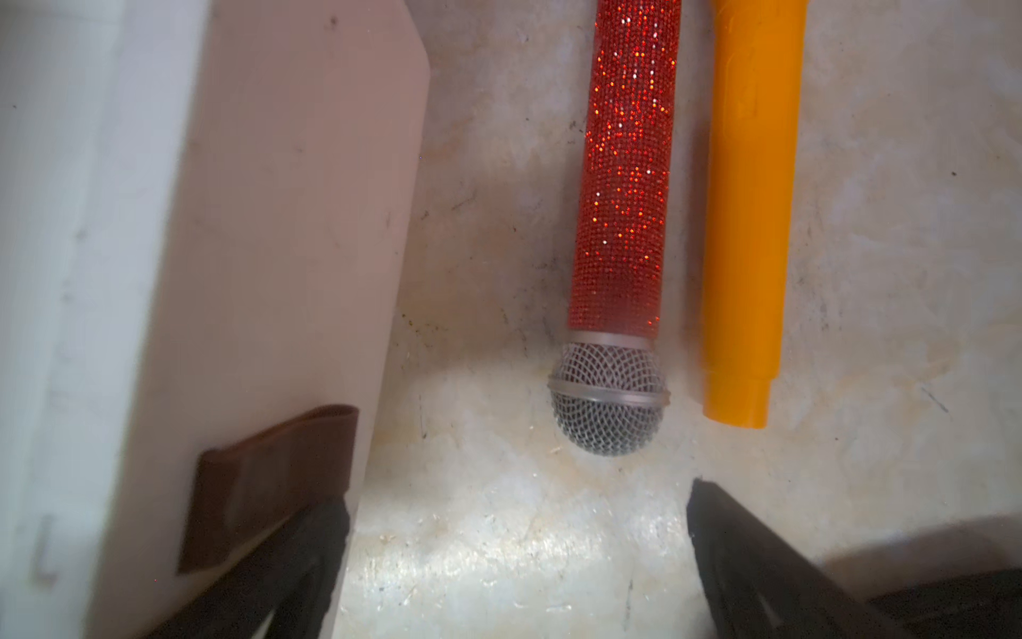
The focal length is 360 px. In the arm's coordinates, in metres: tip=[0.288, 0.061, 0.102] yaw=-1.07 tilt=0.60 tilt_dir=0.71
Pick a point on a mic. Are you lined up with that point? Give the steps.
Mic: pixel (608, 389)
Going straight down, the gripper lands at: (542, 442)
Offset right in the picture ≈ 0.030 m
Offset up in the picture ≈ 0.029 m
Picture right, in the arm's axes = (cos(yaw), sin(yaw)) = (cos(-1.07), sin(-1.07)) = (0.480, -0.877)
Picture up, in the arm's axes = (-sin(yaw), cos(yaw)) = (0.877, 0.480)
Move = offset right × picture right + offset up × picture up = 0.030 × (0.480, -0.877) + 0.029 × (0.877, 0.480) = (0.040, -0.012) m
New position = tip + move = (0.288, 0.061) + (0.040, -0.012) = (0.328, 0.049) m
Length of the move = √(0.040² + (-0.012)²) = 0.042 m
Lined up (within 0.02 m)? 0.042 ≥ 0.02, so no
